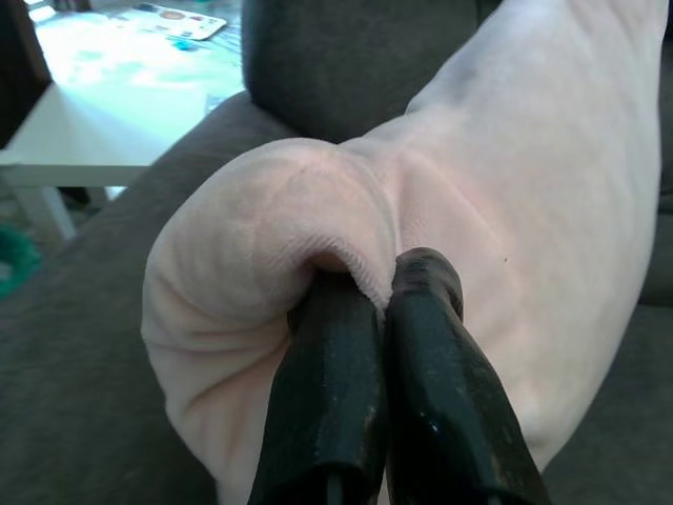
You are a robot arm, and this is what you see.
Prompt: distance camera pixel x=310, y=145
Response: The depth is 0.084 m.

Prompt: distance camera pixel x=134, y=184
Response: The depth is 0.412 m.

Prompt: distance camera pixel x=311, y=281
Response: The depth is 0.075 m.

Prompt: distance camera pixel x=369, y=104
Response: The depth is 0.476 m.

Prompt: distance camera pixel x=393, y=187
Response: The depth is 0.126 m.

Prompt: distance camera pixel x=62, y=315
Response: The depth is 0.276 m.

